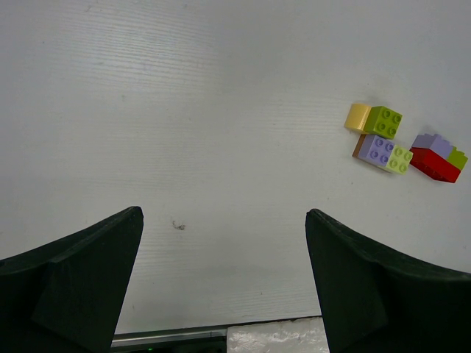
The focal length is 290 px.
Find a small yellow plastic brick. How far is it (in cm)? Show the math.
Pixel: (358, 113)
Edge pixels: (354, 130), (361, 103)
Size in pixels = sqrt((361 - 354)**2 + (130 - 103)**2) = 28 px
Real size ~ 3.5 cm
Depth = focal length * real size / size in pixels = 290 * 3.5 / 28 = 36.2 cm
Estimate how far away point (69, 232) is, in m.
0.325
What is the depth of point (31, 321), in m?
0.068
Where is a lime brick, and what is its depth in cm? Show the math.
Pixel: (383, 120)
Edge pixels: (367, 116), (397, 128)
Size in pixels = sqrt((397 - 367)**2 + (128 - 116)**2) = 32 px
Real size ~ 3.7 cm
Depth = focal length * real size / size in pixels = 290 * 3.7 / 32 = 33.5 cm
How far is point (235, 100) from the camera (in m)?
0.339
